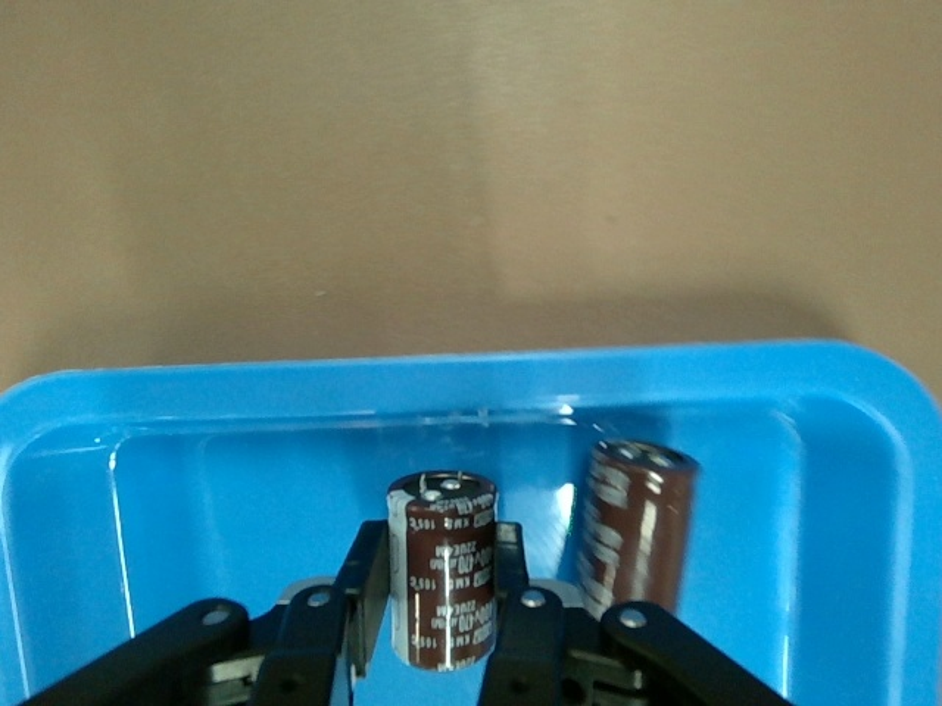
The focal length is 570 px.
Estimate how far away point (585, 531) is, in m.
0.16
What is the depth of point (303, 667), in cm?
8.9
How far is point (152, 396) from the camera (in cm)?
14.6
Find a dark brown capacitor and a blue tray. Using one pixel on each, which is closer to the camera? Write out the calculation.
Dark brown capacitor: at (443, 522), depth ~ 14.1 cm
Blue tray: at (165, 489), depth ~ 18.0 cm
Compare the depths: 14.1 < 18.0
Answer: dark brown capacitor
